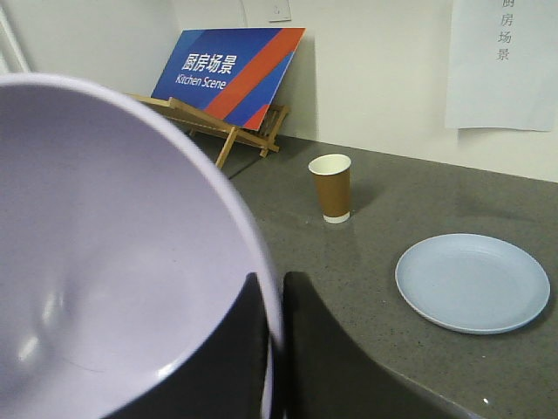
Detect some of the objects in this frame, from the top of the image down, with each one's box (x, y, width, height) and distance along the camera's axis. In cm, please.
1. white paper sheet: [446, 0, 112, 131]; 88.3 cm
2. wooden stand: [130, 94, 159, 74]; 111.8 cm
3. brown paper cup: [309, 155, 42, 68]; 89.4 cm

